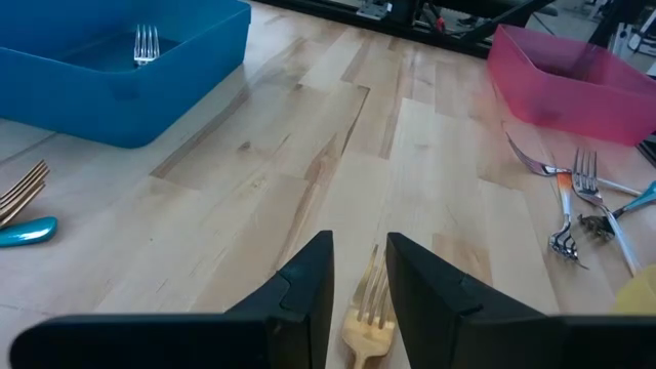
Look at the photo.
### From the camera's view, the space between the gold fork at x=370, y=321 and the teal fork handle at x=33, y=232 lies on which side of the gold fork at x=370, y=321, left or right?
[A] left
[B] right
[A] left

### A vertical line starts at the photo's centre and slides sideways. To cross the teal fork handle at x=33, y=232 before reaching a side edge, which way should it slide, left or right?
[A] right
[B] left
[B] left

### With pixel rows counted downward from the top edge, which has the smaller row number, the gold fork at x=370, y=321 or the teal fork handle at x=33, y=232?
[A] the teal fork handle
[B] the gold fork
[A] the teal fork handle

